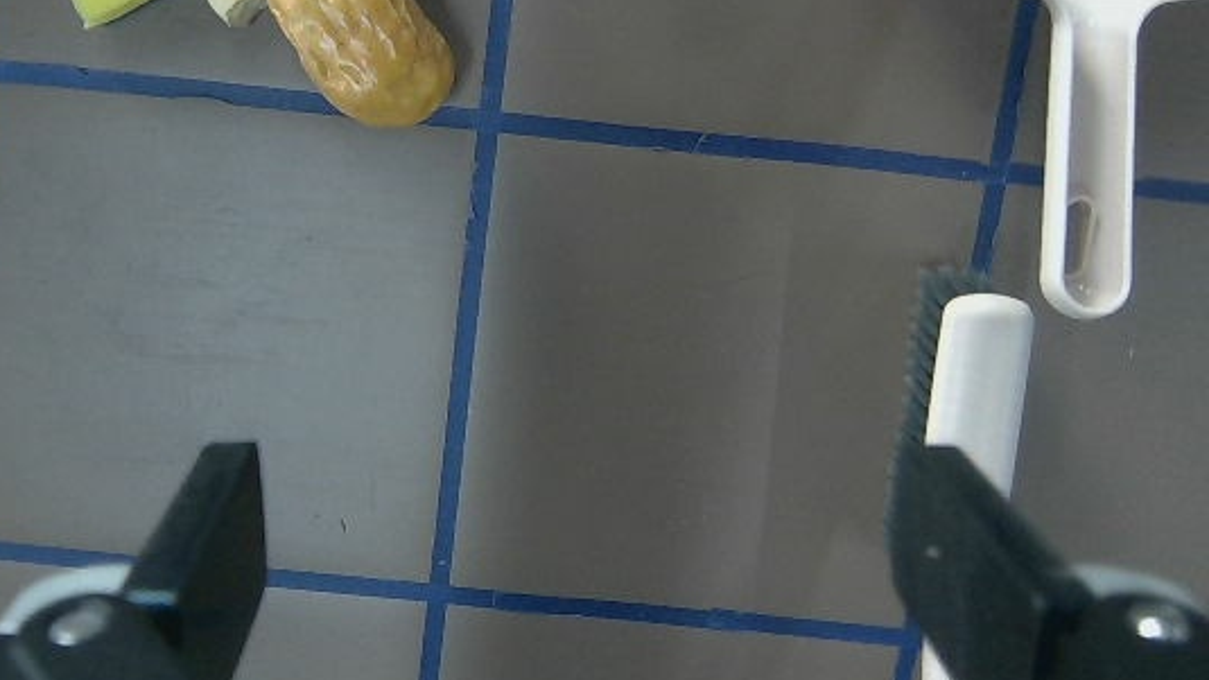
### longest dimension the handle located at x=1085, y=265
12.7 cm

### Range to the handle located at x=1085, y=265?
41.2 cm

